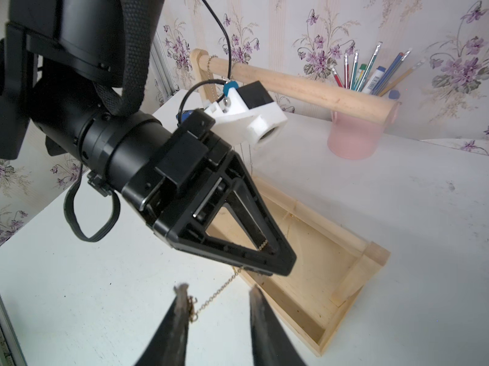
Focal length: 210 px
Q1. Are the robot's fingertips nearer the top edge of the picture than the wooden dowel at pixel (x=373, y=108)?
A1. No

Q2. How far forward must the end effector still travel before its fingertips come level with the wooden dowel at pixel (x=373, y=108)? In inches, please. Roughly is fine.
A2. Roughly 4 in

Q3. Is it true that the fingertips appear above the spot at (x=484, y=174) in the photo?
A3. No

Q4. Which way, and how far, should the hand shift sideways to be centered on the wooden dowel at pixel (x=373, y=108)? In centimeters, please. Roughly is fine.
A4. 12 cm to the right

